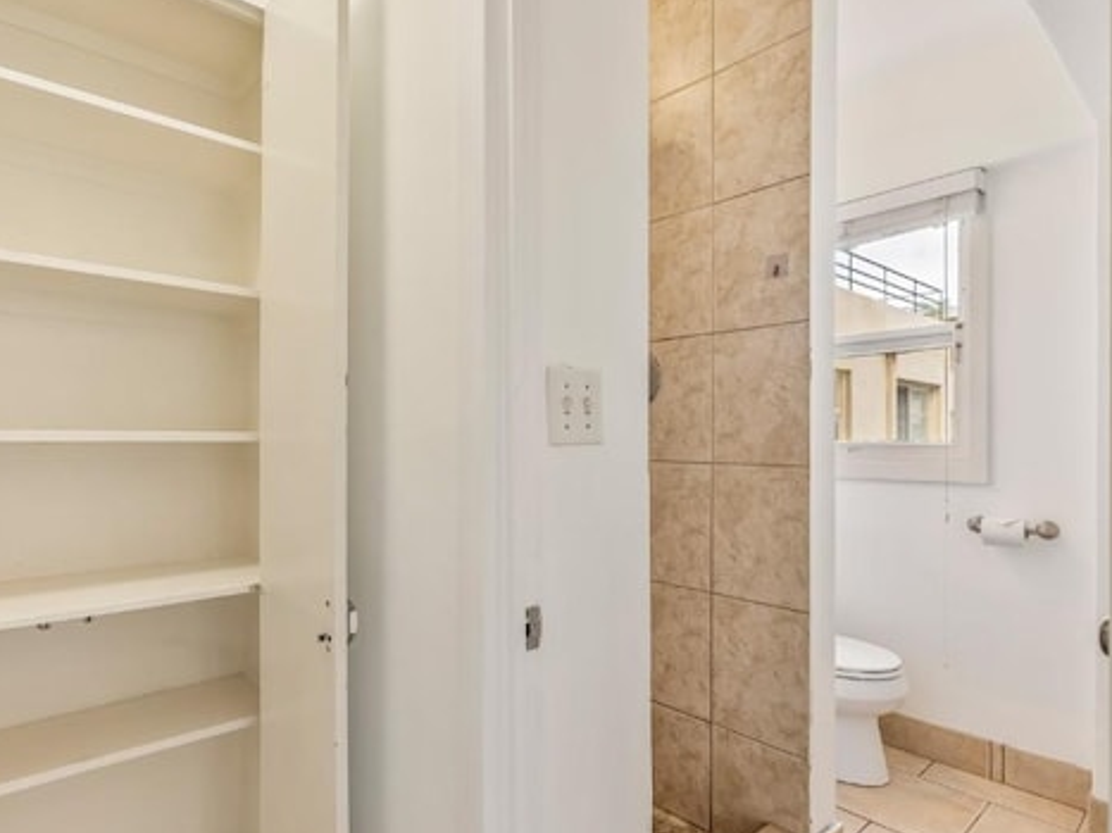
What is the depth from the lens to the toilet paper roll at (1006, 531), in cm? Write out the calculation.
Edge pixels: (979, 533), (1027, 536)
Actual span across the line of sight ≈ 15.9 cm
Span in the image = √((1027 - 979)² + (536 - 533)²) = 48 px
Focal length ≈ 650 px
Depth = focal length × actual span / span in the image = 650 × 15.9 / 48 = 215.3 cm
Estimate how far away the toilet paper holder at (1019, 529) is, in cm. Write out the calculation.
Edge pixels: (966, 527), (1061, 533)
Actual span across the line of sight ≈ 30.6 cm
Span in the image = √((1061 - 966)² + (533 - 527)²) = 95 px
Depth = focal length × actual span / span in the image = 650 × 30.6 / 95 = 209.4 cm
